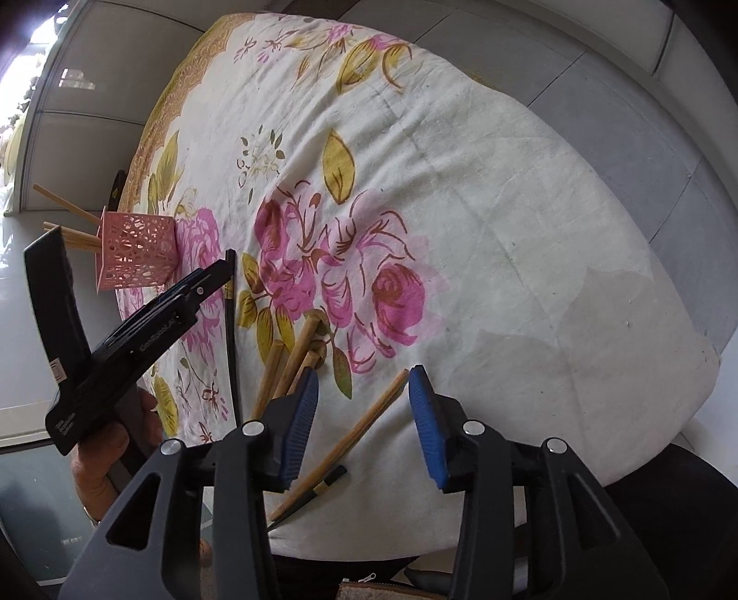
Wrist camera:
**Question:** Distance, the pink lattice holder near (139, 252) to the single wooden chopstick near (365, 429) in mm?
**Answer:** 293 millimetres

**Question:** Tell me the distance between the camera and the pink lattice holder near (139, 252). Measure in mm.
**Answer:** 239 millimetres

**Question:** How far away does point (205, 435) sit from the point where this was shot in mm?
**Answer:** 282 millimetres

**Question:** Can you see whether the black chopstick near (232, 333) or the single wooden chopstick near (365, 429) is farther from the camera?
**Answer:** the black chopstick

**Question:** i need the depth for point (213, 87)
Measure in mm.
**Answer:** 244 millimetres

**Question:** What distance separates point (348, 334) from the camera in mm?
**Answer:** 164 millimetres

